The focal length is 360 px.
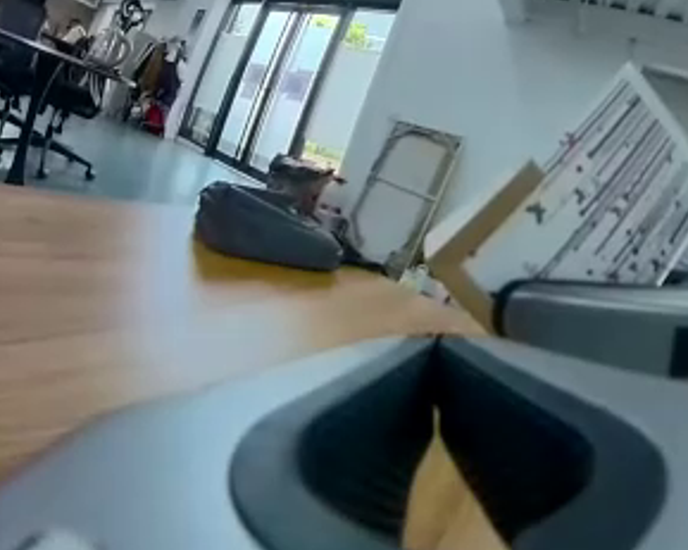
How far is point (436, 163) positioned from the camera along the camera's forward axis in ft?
9.280

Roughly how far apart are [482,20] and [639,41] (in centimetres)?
141.0

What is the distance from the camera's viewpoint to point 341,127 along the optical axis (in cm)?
353.1

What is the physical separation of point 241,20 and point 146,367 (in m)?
5.525

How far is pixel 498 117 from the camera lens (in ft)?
8.436

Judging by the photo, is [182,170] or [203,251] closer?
[203,251]

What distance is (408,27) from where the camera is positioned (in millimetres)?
2862

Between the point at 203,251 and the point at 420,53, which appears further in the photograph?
the point at 420,53

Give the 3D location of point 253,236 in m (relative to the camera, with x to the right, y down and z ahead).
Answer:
(-0.189, -0.074, 0.769)

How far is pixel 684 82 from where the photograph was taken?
5.865ft

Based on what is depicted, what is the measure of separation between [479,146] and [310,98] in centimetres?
203.7

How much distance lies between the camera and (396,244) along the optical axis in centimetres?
299.9

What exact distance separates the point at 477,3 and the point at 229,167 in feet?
11.173

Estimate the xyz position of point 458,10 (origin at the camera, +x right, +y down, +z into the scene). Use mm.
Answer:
(994, -2392, 2583)

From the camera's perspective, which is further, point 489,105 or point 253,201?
point 489,105

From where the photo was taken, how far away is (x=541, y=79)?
2333mm

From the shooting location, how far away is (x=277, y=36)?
3.978 meters
